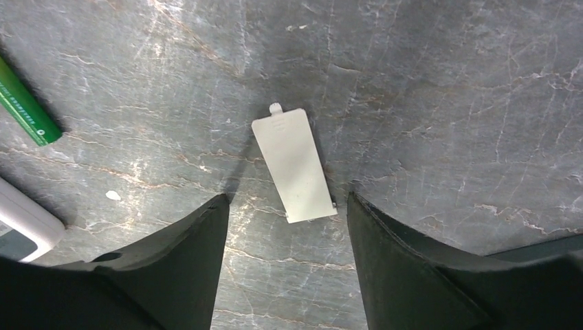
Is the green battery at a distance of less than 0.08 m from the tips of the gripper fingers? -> nope
